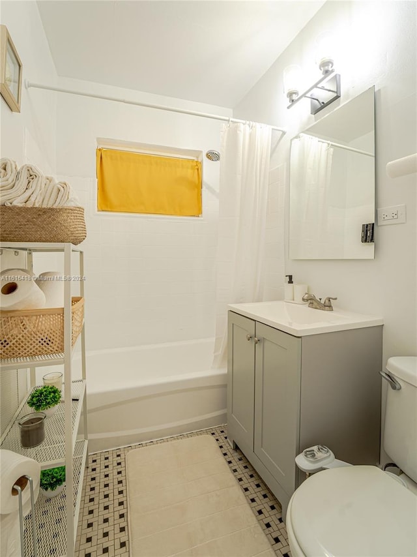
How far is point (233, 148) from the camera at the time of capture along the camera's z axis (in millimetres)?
1938

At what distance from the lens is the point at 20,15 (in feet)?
4.56

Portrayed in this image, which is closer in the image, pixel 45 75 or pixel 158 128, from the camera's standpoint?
pixel 45 75

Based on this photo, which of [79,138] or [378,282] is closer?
[378,282]

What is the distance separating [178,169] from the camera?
2.66 m

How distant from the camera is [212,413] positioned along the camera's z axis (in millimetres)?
1907

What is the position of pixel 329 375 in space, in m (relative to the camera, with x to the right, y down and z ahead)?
(0.50, 0.40, 1.17)

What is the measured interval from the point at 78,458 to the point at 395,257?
5.77 ft

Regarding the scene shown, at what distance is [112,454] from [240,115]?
2.85 m

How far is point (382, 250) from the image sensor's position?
4.33ft

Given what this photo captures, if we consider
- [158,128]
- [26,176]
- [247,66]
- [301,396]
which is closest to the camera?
[26,176]

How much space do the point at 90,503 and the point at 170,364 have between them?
4.22 ft

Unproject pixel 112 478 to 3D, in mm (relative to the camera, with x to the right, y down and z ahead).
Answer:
(-503, 1046, 1479)

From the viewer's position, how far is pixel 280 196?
6.84ft

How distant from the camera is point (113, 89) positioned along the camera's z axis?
7.92 feet

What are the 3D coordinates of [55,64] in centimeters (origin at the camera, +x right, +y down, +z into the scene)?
(-116, -162, 214)

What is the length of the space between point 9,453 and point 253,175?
1.90 metres

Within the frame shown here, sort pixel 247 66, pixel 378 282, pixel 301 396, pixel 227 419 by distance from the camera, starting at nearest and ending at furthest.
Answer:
pixel 301 396, pixel 378 282, pixel 227 419, pixel 247 66

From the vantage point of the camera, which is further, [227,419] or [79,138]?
[79,138]

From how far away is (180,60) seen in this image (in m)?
2.07

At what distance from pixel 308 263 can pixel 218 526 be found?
1447mm

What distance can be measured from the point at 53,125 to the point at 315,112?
1933 millimetres

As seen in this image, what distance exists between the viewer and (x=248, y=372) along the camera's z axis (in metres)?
1.51
